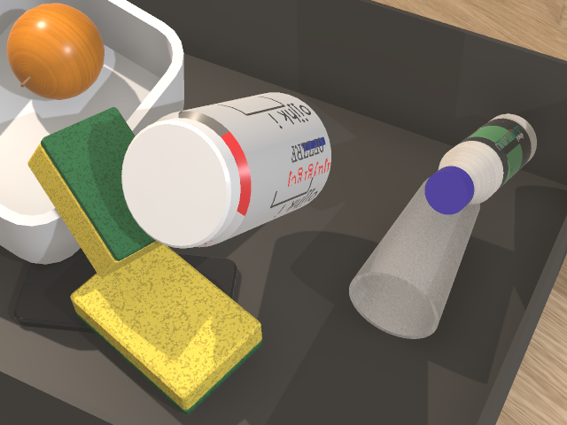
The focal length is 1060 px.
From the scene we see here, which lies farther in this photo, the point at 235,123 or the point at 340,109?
the point at 340,109

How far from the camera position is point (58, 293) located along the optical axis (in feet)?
2.500

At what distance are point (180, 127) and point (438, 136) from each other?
0.311 metres

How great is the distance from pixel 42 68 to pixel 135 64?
9.4 cm

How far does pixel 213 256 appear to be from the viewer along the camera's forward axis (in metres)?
0.796

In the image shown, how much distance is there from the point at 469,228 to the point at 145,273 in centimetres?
23.2

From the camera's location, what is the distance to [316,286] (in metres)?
0.779

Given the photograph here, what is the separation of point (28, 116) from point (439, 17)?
169.9 cm

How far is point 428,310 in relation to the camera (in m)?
0.749

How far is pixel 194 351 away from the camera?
699 millimetres

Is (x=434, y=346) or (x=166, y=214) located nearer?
(x=166, y=214)

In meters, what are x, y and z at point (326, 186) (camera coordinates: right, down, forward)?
(0.034, -0.021, 0.844)

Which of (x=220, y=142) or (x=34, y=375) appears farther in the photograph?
(x=34, y=375)

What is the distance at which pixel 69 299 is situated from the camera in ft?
2.489

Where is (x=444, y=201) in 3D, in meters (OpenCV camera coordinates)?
(0.106, -0.007, 0.702)

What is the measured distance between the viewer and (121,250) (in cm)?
67.3

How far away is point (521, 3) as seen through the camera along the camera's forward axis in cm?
241.6

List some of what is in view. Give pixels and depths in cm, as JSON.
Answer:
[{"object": "bottle", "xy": [481, 164], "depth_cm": 71.5}, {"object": "cup", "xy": [415, 262], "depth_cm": 71.3}, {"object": "jar", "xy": [224, 168], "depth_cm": 62.0}, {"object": "sponge", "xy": [169, 325], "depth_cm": 71.1}]
